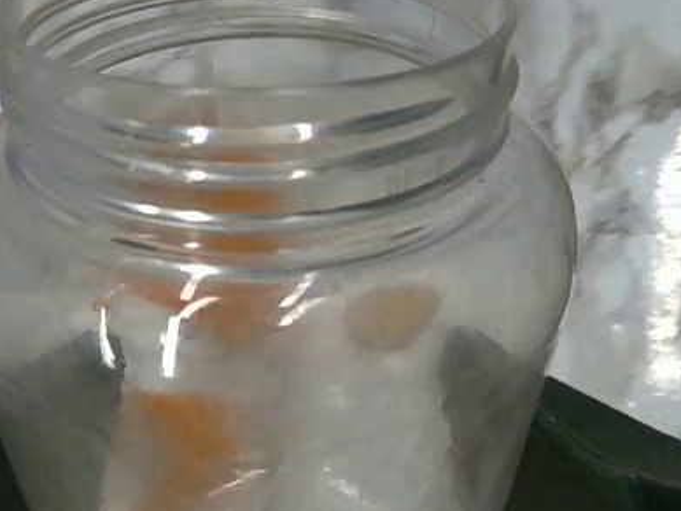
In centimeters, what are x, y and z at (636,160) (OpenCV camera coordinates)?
(13.6, -4.4, 31.9)

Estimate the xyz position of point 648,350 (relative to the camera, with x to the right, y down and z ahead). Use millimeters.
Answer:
(129, 40, 293)

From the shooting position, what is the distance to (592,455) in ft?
0.260

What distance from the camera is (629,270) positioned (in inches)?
11.98

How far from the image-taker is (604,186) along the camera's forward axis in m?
0.318

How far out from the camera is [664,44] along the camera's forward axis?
335 millimetres

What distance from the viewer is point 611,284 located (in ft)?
0.997

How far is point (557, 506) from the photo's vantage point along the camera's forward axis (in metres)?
0.085

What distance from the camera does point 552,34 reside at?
34.7cm

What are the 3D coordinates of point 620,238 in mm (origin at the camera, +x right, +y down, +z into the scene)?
(124, -7, 309)

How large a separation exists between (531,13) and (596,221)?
117mm

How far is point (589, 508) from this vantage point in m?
0.075

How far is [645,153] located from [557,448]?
27.1 cm

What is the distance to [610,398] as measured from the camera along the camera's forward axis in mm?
289

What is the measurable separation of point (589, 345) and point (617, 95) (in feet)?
0.402
